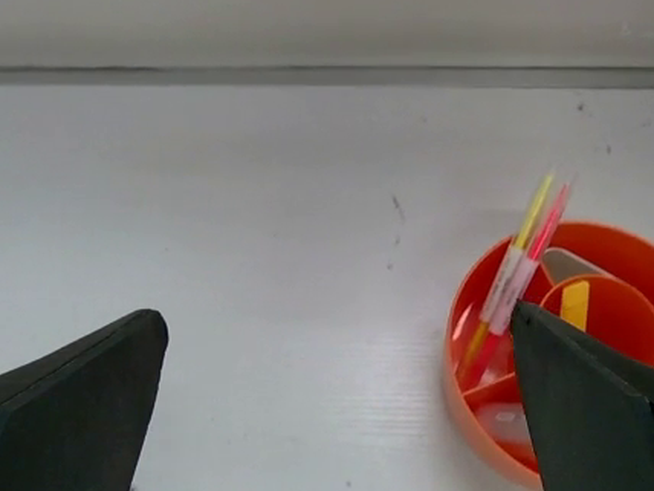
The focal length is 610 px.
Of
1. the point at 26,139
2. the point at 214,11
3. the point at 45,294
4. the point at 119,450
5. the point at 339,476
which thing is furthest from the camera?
the point at 26,139

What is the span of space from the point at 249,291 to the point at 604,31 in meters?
0.36

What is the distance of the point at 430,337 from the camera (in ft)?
1.39

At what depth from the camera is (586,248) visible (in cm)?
35.3

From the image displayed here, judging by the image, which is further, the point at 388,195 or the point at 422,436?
the point at 388,195

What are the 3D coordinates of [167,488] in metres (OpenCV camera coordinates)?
(-0.104, 0.159, 0.400)

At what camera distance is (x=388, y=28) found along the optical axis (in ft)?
1.65

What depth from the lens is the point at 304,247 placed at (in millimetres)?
464

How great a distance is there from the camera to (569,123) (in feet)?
1.60

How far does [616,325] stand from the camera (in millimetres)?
312

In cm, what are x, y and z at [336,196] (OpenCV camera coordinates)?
(0.8, -3.9, 48.1)

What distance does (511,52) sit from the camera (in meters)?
0.52

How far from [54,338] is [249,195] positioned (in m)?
0.18

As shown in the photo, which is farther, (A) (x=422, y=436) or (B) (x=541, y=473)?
(A) (x=422, y=436)

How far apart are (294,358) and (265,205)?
127 mm

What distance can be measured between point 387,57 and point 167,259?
25.9 centimetres

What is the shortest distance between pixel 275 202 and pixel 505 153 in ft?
0.62

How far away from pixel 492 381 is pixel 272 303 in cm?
17.7

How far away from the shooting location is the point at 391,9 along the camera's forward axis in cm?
48.6

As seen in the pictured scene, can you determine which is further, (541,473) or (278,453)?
(278,453)

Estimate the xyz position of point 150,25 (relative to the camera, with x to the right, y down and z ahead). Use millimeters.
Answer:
(-153, -191, 528)

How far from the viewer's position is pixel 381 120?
1.667 ft

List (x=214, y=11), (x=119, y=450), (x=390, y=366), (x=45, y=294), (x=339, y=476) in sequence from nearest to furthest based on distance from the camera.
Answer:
(x=119, y=450) < (x=339, y=476) < (x=390, y=366) < (x=45, y=294) < (x=214, y=11)
